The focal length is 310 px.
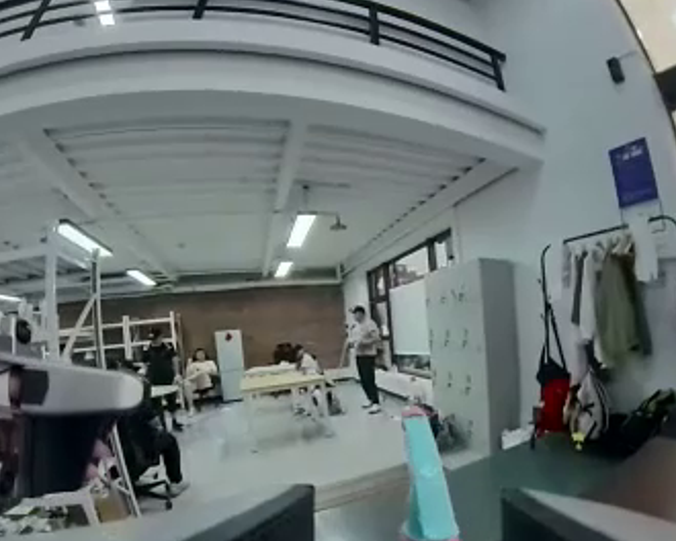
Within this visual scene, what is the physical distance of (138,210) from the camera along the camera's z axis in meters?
3.345

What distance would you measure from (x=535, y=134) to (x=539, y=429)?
2.429m

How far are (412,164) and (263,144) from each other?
1.394 meters

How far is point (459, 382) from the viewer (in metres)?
2.618

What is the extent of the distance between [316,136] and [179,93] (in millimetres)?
1168

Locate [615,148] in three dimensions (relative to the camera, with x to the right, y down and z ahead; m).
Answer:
(1.823, -0.961, 1.619)

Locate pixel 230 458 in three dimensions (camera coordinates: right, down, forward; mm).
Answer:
(-1240, 1932, 2949)

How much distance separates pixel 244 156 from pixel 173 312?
4.232m

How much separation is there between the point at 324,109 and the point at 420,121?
608 mm

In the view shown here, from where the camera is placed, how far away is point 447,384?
2804 millimetres

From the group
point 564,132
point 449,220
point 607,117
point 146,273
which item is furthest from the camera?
point 146,273

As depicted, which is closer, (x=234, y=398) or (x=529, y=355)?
(x=529, y=355)

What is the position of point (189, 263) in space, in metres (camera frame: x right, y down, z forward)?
(-2.677, -0.193, 5.619)

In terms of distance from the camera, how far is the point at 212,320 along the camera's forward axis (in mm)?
5963

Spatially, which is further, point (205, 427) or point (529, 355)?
point (205, 427)

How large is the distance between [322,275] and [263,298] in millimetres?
1251

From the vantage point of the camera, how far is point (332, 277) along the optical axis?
6392 millimetres

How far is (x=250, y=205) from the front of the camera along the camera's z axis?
144.35 inches

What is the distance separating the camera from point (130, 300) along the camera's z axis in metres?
5.711

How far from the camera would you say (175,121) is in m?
2.130

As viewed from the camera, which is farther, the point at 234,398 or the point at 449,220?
the point at 234,398

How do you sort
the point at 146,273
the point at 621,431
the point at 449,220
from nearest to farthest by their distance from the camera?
the point at 621,431 → the point at 449,220 → the point at 146,273

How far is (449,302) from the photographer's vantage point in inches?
110.77
